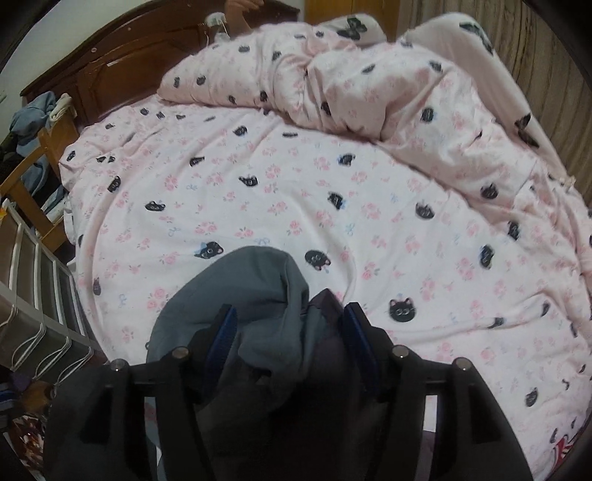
What's the range from the camera to the spot at pixel (363, 177)?
348 millimeters.
Check the photo: how much farther is the spot at pixel (447, 206) than the spot at pixel (172, 247)?
43 millimeters.
For this image, determine the depth of the spot at pixel (123, 295).
207 millimeters.
